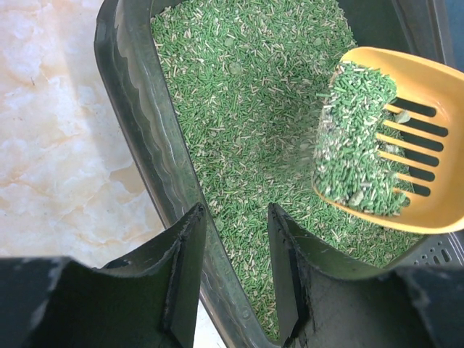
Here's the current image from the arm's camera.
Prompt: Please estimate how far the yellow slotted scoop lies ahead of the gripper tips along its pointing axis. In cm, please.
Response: Approximately 8cm.

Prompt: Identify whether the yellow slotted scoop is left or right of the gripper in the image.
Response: From what I can see, right.

